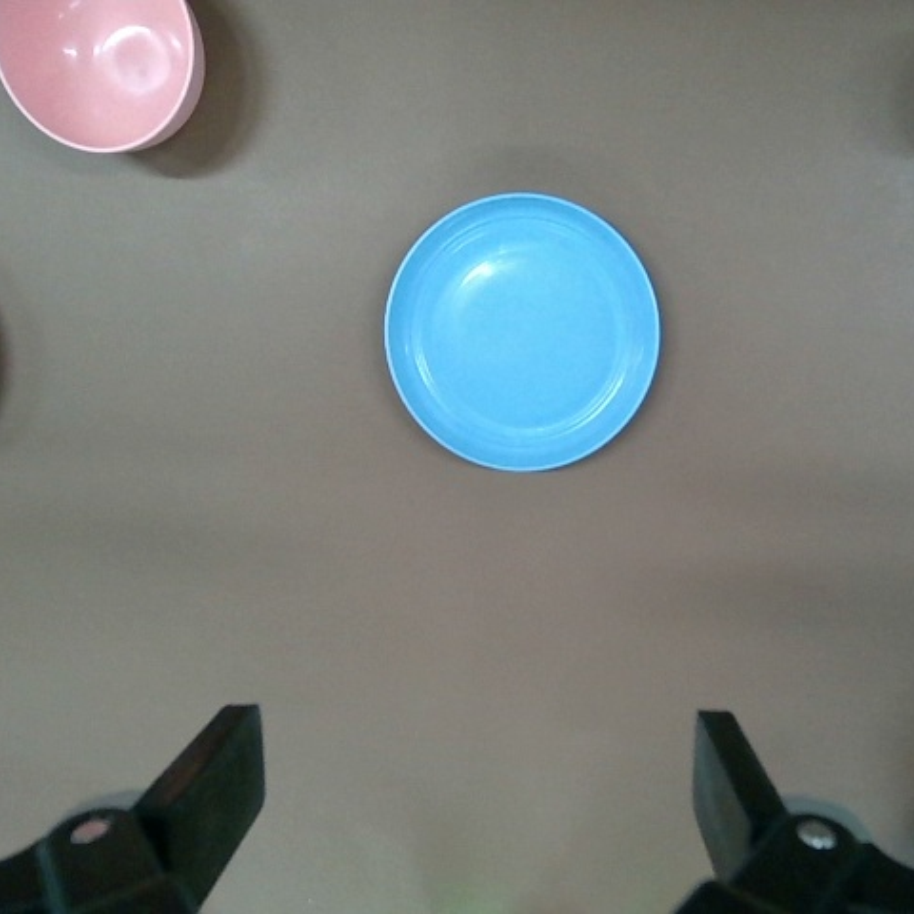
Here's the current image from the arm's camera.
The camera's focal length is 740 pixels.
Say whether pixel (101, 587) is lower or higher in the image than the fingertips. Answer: higher
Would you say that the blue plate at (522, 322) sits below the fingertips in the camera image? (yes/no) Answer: no
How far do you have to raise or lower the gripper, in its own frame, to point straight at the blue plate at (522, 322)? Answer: 11.6 centimetres up
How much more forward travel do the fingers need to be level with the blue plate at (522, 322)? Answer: 40.0 centimetres
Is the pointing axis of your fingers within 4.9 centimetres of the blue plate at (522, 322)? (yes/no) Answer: no
